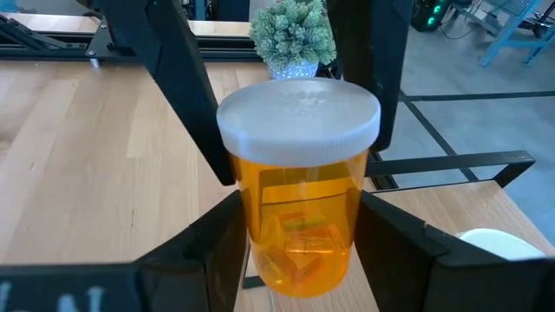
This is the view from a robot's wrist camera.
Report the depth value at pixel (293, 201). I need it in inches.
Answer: 3 inches
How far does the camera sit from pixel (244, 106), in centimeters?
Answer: 9 centimeters
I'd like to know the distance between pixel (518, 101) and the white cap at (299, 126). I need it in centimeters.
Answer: 299 centimeters
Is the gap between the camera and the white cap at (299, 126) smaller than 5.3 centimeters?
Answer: No
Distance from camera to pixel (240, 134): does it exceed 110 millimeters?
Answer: No
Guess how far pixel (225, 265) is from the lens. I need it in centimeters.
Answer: 7 centimeters
